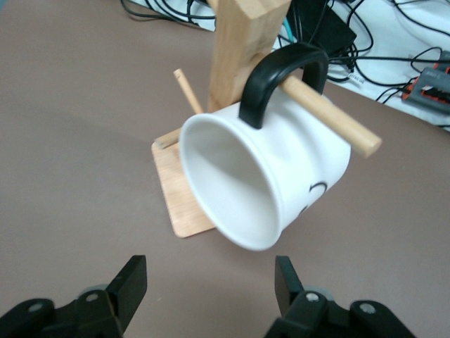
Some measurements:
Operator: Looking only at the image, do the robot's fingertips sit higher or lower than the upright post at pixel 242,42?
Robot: Lower.
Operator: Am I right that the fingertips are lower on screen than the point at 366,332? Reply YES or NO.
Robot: NO.
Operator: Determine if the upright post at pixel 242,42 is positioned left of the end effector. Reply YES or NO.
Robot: NO.
